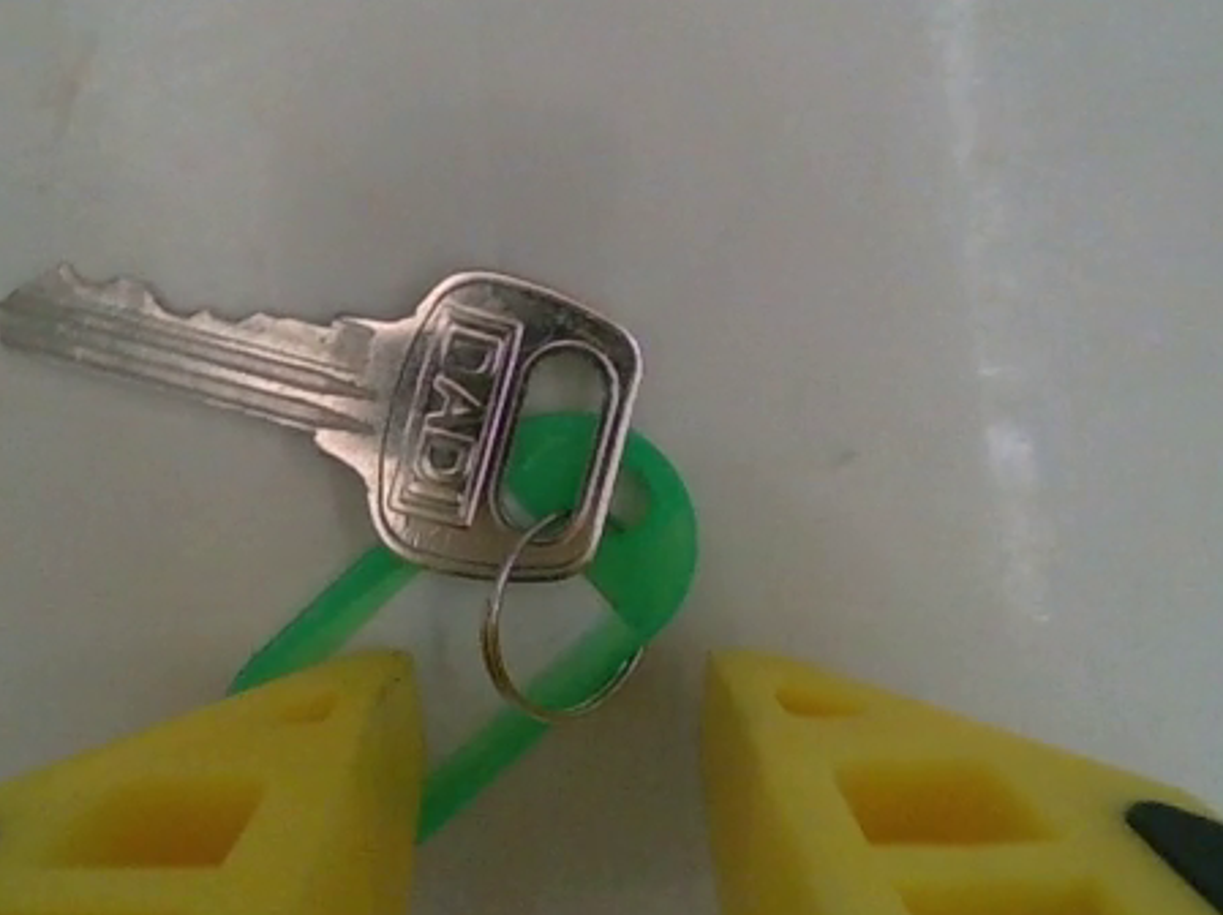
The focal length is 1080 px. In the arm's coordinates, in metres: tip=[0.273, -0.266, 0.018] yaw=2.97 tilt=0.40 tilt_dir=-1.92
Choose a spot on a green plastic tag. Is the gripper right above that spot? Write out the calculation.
Green plastic tag: at (668, 521)
Going straight down, the gripper lands at: (560, 699)
Gap right in the image ~ 0.009 m
Gap up in the image ~ 0.016 m
Image right, in the arm's axes = (cos(yaw), sin(yaw)) = (cos(2.97), sin(2.97)) = (-0.985, 0.171)
Image up, in the arm's axes = (-sin(yaw), cos(yaw)) = (-0.171, -0.985)
Move = gap right * image right + gap up * image up = 0.009 * (-0.985, 0.171) + 0.016 * (-0.171, -0.985) = (-0.012, -0.014) m
New position = tip + move = (0.273, -0.266) + (-0.012, -0.014) = (0.261, -0.280) m
Distance to move = sqrt((-0.012)**2 + (-0.014)**2) = 0.018 m
Lined up (within 0.02 m)? 0.018 < 0.02, so yes
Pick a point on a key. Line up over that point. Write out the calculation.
Key: at (216, 366)
Going straight down, the gripper lands at: (560, 699)
Gap right in the image ~ -0.030 m
Gap up in the image ~ 0.030 m
Image right, in the arm's axes = (cos(yaw), sin(yaw)) = (cos(2.97), sin(2.97)) = (-0.985, 0.171)
Image up, in the arm's axes = (-sin(yaw), cos(yaw)) = (-0.171, -0.985)
Move = gap right * image right + gap up * image up = -0.030 * (-0.985, 0.171) + 0.030 * (-0.171, -0.985) = (0.024, -0.035) m
New position = tip + move = (0.273, -0.266) + (0.024, -0.035) = (0.297, -0.301) m
Distance to move = sqrt(0.024**2 + (-0.035)**2) = 0.042 m
Lined up before the move (within 0.02 m)? 0.042 >= 0.02, so no
